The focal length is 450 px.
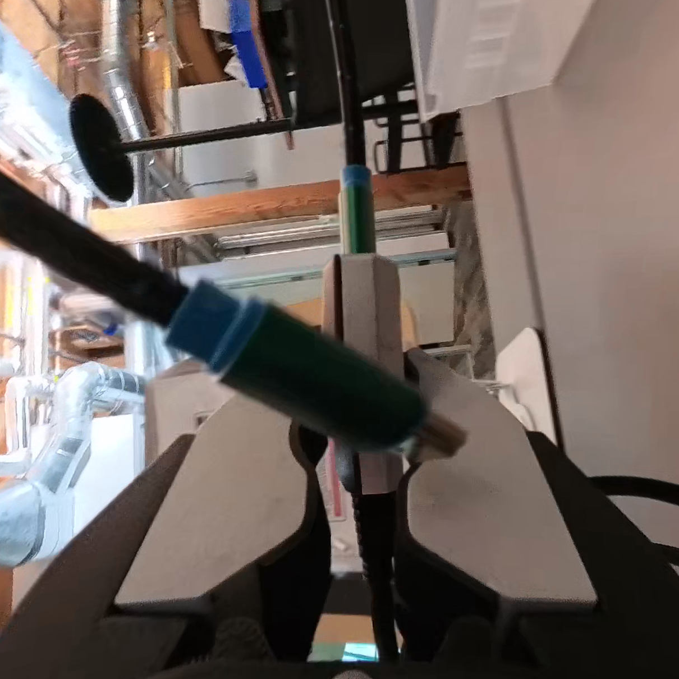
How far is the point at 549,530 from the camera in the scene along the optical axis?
6.8cm

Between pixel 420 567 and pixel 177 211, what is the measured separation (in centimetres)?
345.7

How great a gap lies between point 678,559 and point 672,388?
0.356 feet

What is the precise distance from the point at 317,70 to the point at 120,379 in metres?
2.614

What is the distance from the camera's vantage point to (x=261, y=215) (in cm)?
320.5

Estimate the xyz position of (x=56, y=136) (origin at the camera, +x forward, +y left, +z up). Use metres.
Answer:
(2.919, 1.645, 1.161)

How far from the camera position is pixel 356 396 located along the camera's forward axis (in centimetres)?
7.3

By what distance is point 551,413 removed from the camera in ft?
1.313

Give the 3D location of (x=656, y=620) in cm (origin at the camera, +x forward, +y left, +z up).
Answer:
(5.5, -4.3, -3.8)

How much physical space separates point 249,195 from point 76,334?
1.918 meters

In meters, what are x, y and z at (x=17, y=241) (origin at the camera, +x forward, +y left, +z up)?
(0.066, 0.043, 0.013)

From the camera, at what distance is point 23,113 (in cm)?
273.5

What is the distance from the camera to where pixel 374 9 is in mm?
961

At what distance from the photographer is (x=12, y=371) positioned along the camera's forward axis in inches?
110.97

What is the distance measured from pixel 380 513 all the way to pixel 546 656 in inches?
2.04

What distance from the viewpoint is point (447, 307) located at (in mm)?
4713

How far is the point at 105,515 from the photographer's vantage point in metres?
0.076
